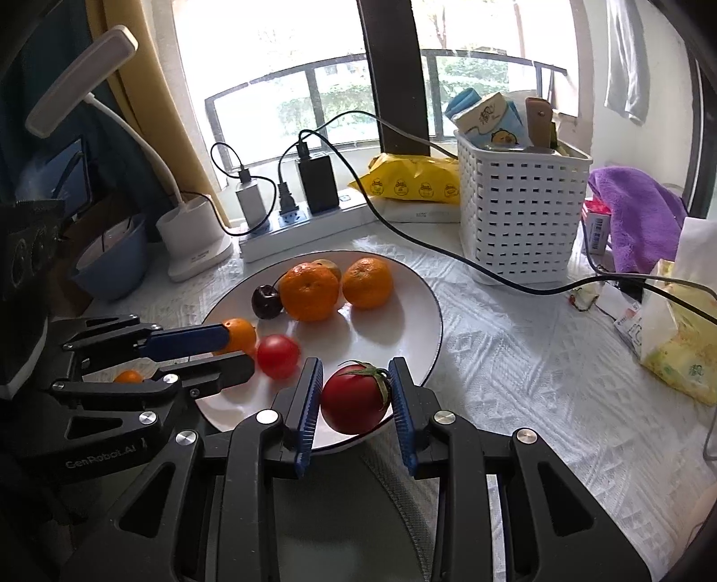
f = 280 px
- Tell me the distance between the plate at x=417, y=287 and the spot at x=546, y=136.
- 161 millimeters
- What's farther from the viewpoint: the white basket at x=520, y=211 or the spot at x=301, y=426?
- the white basket at x=520, y=211
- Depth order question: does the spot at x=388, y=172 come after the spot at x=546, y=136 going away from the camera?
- yes
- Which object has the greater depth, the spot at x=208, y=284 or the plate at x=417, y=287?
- the spot at x=208, y=284
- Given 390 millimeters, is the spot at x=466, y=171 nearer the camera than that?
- yes
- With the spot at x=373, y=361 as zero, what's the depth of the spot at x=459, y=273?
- 58 millimeters
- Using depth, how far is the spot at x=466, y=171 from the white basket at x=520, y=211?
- 57 millimeters
